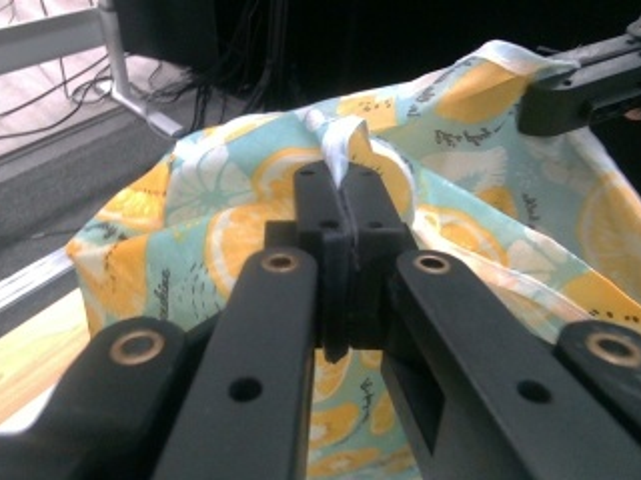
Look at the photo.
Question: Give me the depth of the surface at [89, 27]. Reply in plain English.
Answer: Somewhere near 1526 mm.

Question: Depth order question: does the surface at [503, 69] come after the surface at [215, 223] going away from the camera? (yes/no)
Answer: Yes

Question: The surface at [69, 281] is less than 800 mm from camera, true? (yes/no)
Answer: No

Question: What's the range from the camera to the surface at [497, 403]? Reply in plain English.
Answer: 50 mm.

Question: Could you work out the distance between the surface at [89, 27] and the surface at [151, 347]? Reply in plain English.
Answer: Roughly 1850 mm.

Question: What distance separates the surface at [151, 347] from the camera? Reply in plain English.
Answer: Somewhere near 61 mm.

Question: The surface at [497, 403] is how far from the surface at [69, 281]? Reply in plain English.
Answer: Around 1378 mm, point to point.

